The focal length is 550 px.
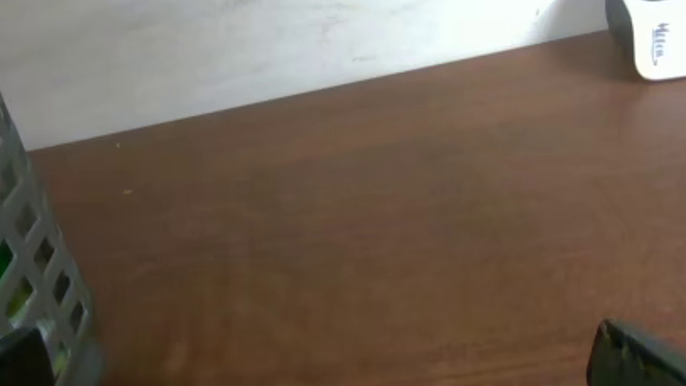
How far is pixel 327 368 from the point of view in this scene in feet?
1.001

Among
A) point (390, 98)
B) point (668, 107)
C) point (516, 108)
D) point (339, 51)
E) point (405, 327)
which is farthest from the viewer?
point (339, 51)

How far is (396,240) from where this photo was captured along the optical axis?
0.380m

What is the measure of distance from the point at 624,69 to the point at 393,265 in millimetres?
304

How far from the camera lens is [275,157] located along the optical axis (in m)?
0.517

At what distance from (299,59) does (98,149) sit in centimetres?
26.4

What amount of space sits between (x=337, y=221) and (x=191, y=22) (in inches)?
12.66

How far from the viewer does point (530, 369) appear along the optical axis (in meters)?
0.277

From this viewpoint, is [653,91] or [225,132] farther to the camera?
[225,132]

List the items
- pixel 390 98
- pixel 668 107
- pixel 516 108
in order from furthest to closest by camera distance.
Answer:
pixel 390 98, pixel 516 108, pixel 668 107

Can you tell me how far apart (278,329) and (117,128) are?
17.48 inches

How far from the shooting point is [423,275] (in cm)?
34.6

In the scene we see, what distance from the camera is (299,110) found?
0.591 metres

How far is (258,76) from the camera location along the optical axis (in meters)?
0.625

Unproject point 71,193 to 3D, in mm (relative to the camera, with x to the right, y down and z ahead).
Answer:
(-282, 0, 559)

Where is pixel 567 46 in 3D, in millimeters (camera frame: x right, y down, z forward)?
(231, -152, 563)

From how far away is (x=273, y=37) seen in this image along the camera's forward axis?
599 millimetres

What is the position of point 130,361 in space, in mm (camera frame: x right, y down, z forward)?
(-133, 105, 342)

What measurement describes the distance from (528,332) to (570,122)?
21.9 cm

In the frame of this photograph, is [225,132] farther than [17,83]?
No

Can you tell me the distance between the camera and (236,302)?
0.365m

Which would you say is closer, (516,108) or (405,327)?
(405,327)

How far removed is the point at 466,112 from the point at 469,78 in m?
0.074
